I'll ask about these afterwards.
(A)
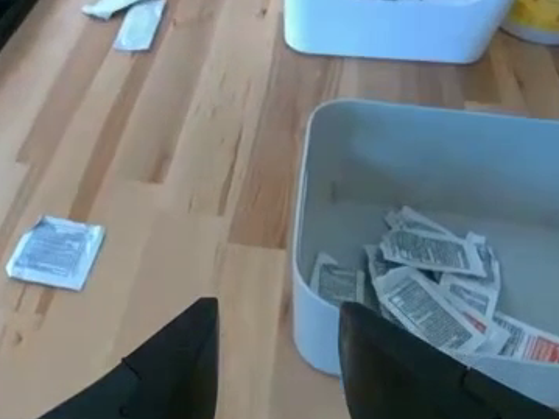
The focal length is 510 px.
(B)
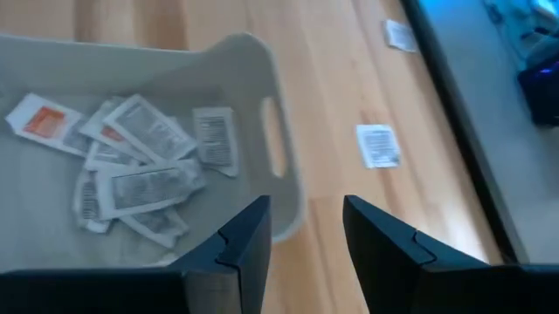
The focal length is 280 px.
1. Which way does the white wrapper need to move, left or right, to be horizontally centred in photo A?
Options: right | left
right
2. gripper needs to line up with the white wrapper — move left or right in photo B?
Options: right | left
left
